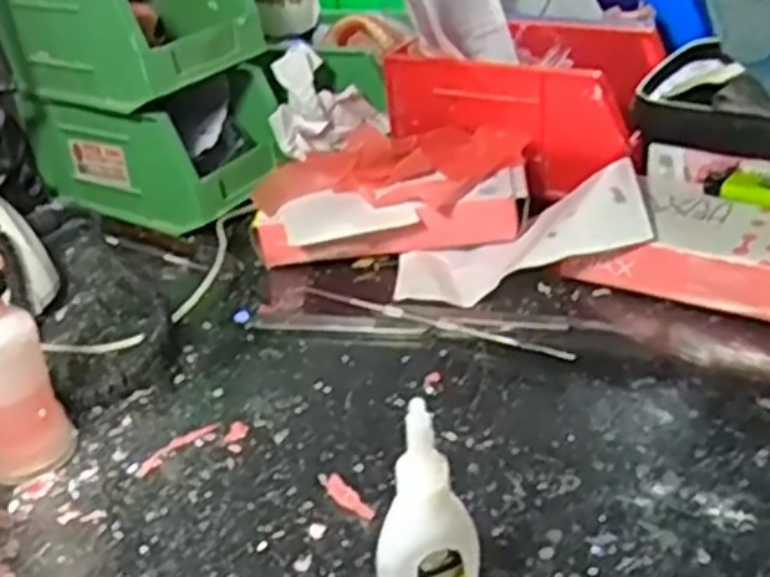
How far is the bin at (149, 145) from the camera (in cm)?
66.3
